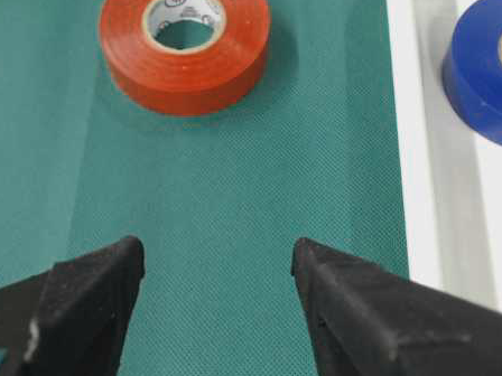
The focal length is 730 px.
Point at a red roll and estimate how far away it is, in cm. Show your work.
Location: (203, 80)
Edges: (100, 36), (268, 36)
Apparent size = 268 - 100 = 168 px
Real size ≈ 7.1 cm
Distance from the camera = focal length · real size / apparent size = 730 · 7.1 / 168 = 30.9 cm
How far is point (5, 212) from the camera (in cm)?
29.9
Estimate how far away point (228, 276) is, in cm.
28.5
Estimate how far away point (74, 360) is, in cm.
11.3
